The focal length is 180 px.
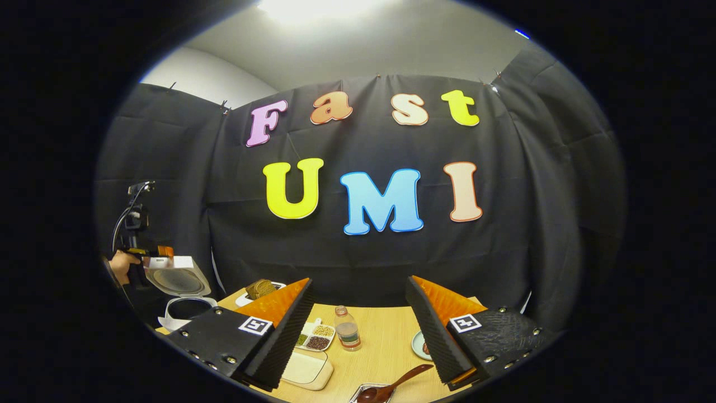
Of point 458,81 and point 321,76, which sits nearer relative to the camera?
point 458,81

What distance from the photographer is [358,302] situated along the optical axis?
28.03 inches

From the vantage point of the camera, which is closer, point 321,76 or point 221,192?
point 221,192

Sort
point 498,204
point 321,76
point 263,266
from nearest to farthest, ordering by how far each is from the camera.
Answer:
1. point 498,204
2. point 263,266
3. point 321,76

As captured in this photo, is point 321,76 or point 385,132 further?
point 321,76

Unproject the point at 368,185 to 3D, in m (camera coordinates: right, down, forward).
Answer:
(0.036, -0.089, 0.749)

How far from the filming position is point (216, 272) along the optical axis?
0.769 metres

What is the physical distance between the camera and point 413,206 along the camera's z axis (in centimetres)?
71.7

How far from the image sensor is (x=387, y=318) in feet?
1.679

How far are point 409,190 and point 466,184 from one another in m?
0.265

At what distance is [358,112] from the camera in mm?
794

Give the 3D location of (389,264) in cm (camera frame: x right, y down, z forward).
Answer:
(12.5, 28.6, 71.0)

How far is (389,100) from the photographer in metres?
0.784

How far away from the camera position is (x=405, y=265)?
0.699m

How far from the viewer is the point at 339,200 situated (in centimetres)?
76.7

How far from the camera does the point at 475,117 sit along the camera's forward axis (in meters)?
0.699

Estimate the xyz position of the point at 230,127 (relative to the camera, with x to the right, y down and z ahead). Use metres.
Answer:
(-0.795, -0.535, 0.797)

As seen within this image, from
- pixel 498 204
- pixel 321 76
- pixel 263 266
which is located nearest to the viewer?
pixel 498 204

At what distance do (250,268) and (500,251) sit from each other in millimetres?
1267

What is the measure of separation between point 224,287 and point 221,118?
122.0cm

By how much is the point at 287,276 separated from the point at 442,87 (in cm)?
145.0

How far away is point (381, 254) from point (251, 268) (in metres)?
0.701

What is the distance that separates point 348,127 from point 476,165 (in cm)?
63.7
